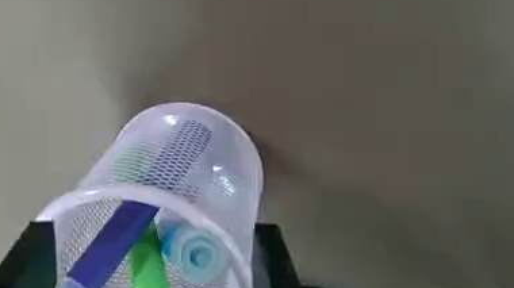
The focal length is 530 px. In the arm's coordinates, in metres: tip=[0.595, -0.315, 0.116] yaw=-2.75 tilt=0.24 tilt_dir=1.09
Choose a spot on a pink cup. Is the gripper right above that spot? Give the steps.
Pink cup: at (225, 164)
Going straight down, the gripper lands at: (180, 188)
Gap right in the picture ≈ 0.012 m
Gap up in the picture ≈ -0.006 m (as if seen from straight overhead; perspective puts the point's pixel above the landing spot)
Picture right, in the arm's axes = (cos(yaw), sin(yaw)) = (cos(-2.75), sin(-2.75)) = (-0.924, -0.382)
Picture up, in the arm's axes = (-sin(yaw), cos(yaw)) = (0.382, -0.924)
Move = gap right × picture right + gap up × picture up = 0.012 × (-0.924, -0.382) + (-0.006) × (0.382, -0.924) = (-0.013, 0.001) m
Target = tip + move = (0.595, -0.315) + (-0.013, 0.001) = (0.582, -0.314) m
Length of the move = √((-0.013)² + 0.001²) = 0.013 m
Lined up (within 0.02 m)? 0.013 < 0.02, so yes
